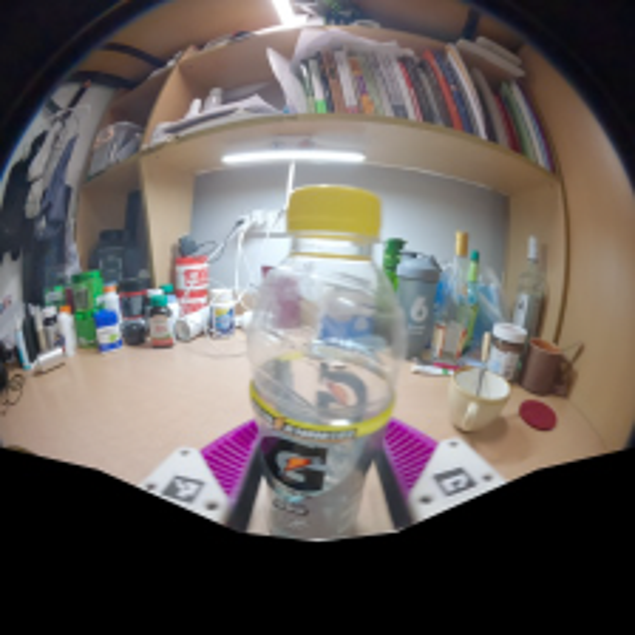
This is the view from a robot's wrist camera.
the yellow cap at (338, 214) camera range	7.9 centimetres
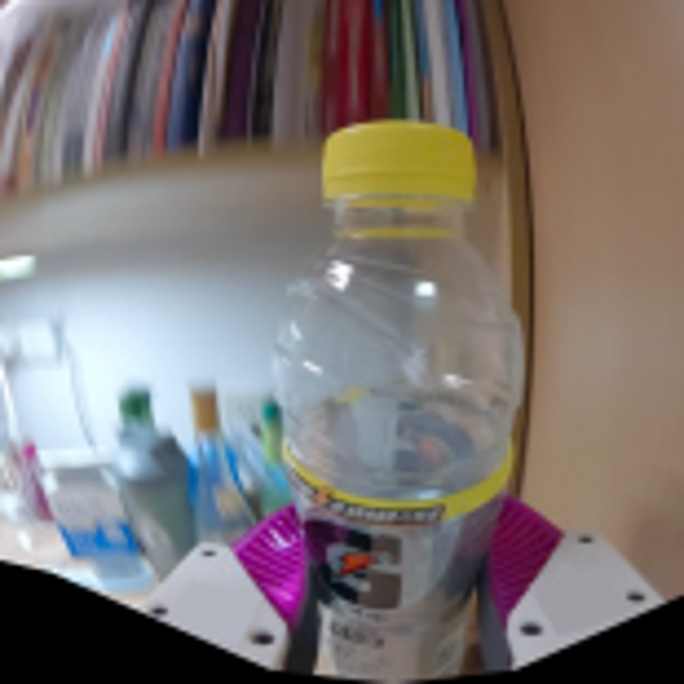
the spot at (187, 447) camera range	65.3 centimetres
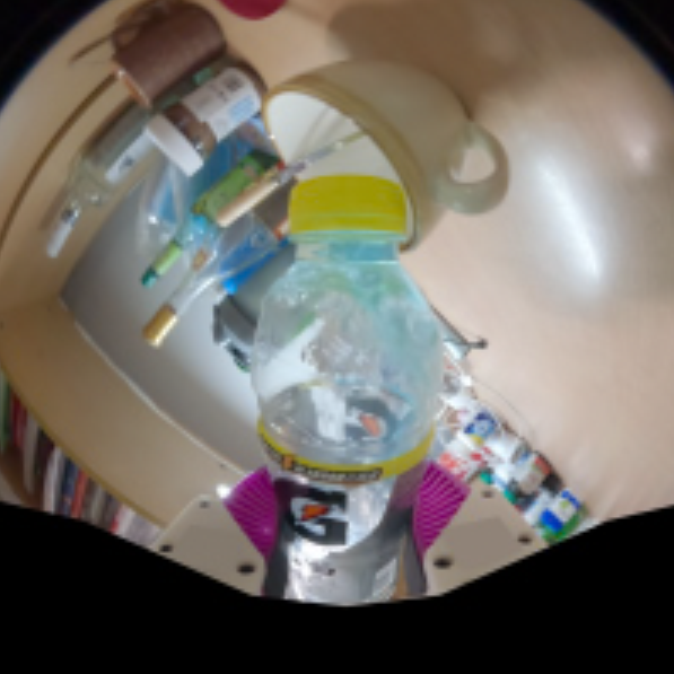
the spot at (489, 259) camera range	19.1 centimetres
